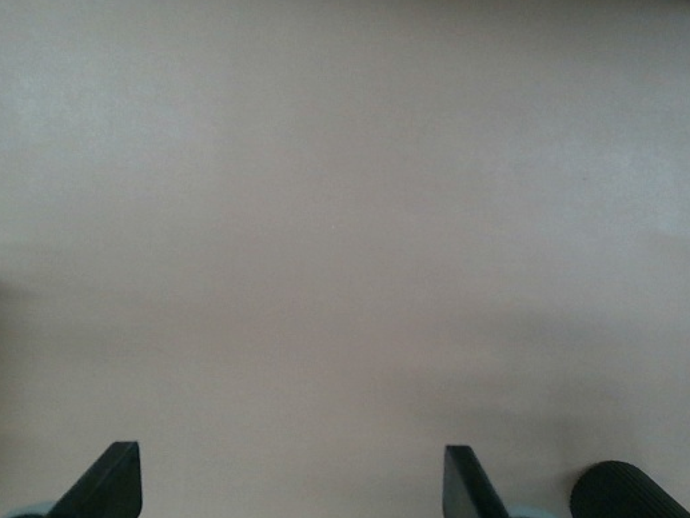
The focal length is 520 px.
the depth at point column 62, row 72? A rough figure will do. 50cm
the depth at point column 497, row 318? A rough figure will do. 56cm
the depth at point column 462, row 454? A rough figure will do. 14cm
